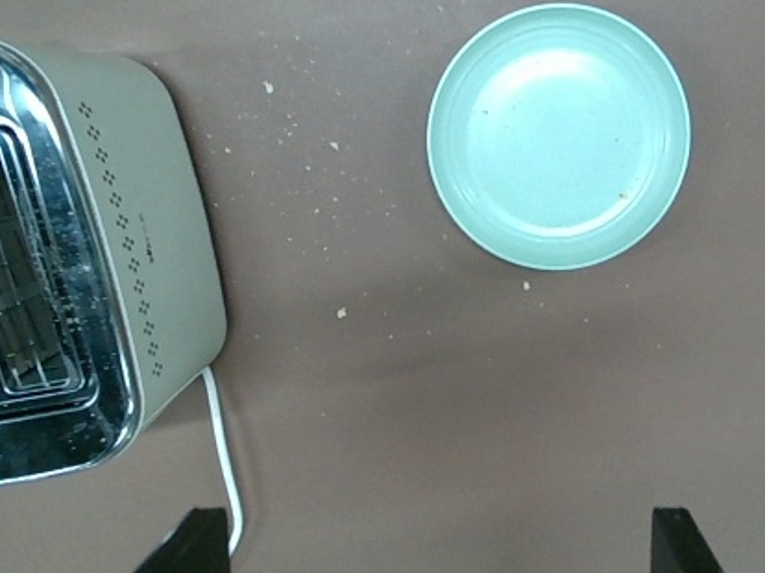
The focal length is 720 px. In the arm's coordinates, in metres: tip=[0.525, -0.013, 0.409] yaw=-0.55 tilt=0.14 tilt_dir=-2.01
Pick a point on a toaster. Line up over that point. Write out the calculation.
Toaster: at (45, 156)
Where the gripper would land: (466, 213)
Offset right in the picture ≈ -0.219 m
Offset up in the picture ≈ 0.066 m
Picture right, in the arm's axes = (cos(yaw), sin(yaw)) = (cos(-0.55), sin(-0.55)) = (0.853, -0.523)
Picture up, in the arm's axes = (-sin(yaw), cos(yaw)) = (0.523, 0.853)
Move = offset right · picture right + offset up · picture up = -0.219 · (0.853, -0.523) + 0.066 · (0.523, 0.853) = (-0.152, 0.171) m
Target = tip + move = (0.525, -0.013) + (-0.152, 0.171) = (0.373, 0.158) m
Distance to move = √((-0.152)² + 0.171²) = 0.229 m
Lined up to begin with (within 0.02 m)? 0.229 ≥ 0.02, so no
